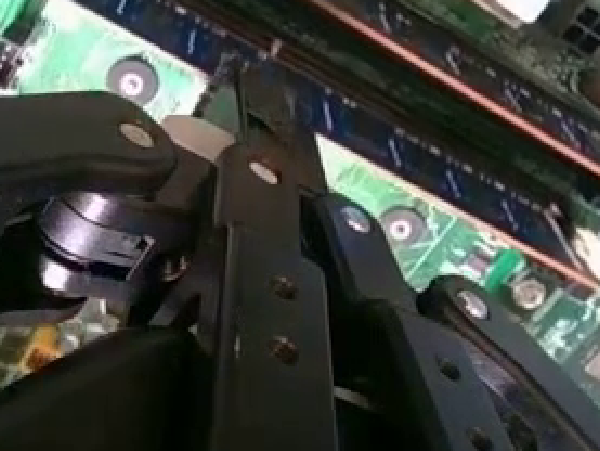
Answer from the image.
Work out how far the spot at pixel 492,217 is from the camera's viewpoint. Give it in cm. 18.3
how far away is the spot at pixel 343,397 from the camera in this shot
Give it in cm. 9.5
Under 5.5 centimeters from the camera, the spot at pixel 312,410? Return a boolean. false
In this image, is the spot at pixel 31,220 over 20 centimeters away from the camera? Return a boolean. false
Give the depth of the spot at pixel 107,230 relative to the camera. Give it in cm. 10.6
